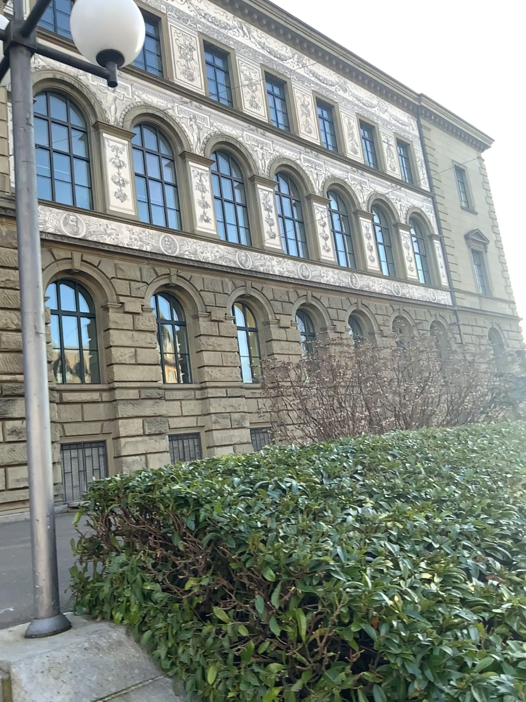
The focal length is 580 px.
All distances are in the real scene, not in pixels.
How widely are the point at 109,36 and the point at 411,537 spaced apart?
11.4 ft

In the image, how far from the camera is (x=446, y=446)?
3492mm

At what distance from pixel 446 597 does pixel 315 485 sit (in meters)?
0.82

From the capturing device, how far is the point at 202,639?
228 centimetres

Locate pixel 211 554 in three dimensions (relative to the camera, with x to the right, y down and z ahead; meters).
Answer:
(-0.21, 0.86, 2.39)

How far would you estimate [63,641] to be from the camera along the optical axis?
8.39 ft

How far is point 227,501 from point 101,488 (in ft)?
3.36

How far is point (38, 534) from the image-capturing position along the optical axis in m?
2.80

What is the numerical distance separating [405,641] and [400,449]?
1637 millimetres

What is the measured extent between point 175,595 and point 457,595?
116cm

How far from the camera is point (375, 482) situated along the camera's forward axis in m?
2.77

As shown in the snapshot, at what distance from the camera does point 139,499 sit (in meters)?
2.81

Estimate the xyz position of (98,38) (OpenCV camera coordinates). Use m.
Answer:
(-1.05, -1.95, 3.74)

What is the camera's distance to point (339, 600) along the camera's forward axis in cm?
195

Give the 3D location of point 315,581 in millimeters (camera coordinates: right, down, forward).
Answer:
(191, 850, 2086)

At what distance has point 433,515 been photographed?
252 centimetres

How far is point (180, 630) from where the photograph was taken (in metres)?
2.38
